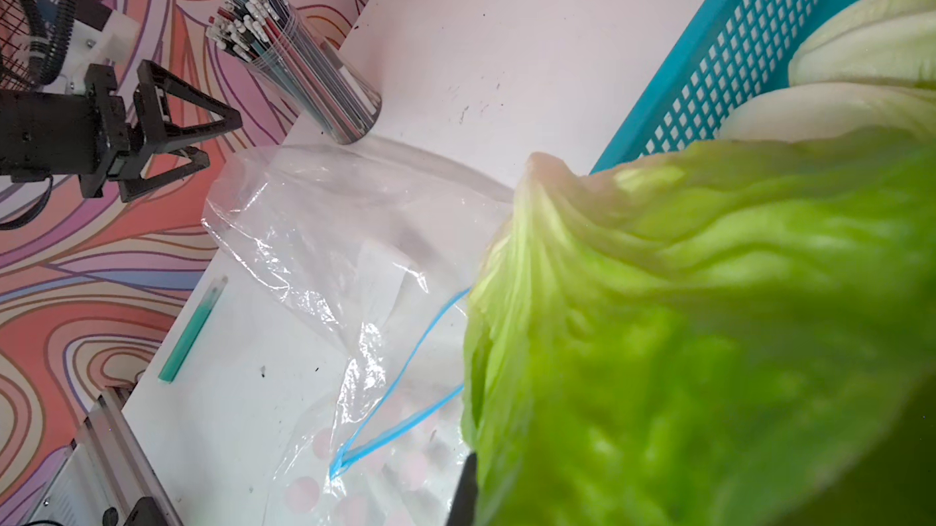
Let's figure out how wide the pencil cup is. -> approximately 74 mm
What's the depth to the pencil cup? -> approximately 497 mm
